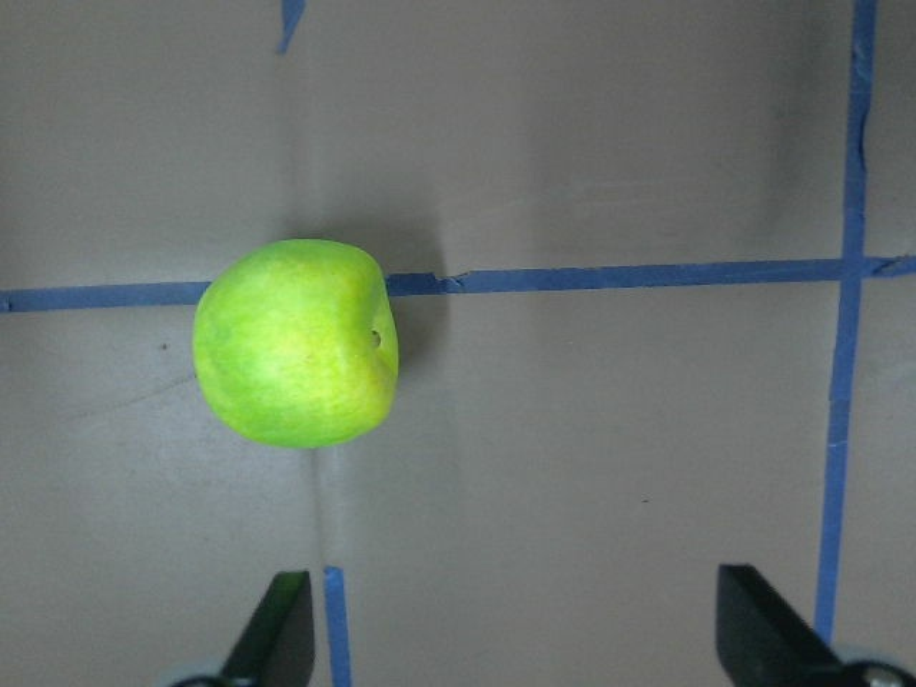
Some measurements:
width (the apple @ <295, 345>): 3.1 in
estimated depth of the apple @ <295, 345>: 9.1 in
